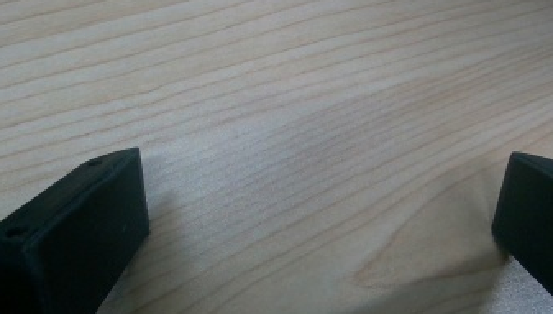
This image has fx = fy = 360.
1. How far is the point at (197, 119) away from the point at (123, 79)? I need it in centimeters. Tell me briefly.
Just about 3.0 centimetres.
2. Give the depth of the point at (215, 112) relative to the camera. I need it in centimeters. Tell me briefly.
Depth: 11.3 centimetres.
3. How far off is the point at (197, 119) from whoever took this picture? I need it in centimeters. Tell me briefly.
It's roughly 11.2 centimetres from the lens.
4. If I'm looking through this camera, how far away is the point at (281, 214)? I need it in centimeters. Tell me briefly.
Somewhere near 9.9 centimetres.
5. distance from camera to the point at (27, 45)? I need it in centimeters. Tell me briefly.
Looks like 12.5 centimetres.
6. The point at (123, 79) and the point at (509, 171): which one is nearer to the camera? Tell me briefly.
The point at (509, 171) is in front.
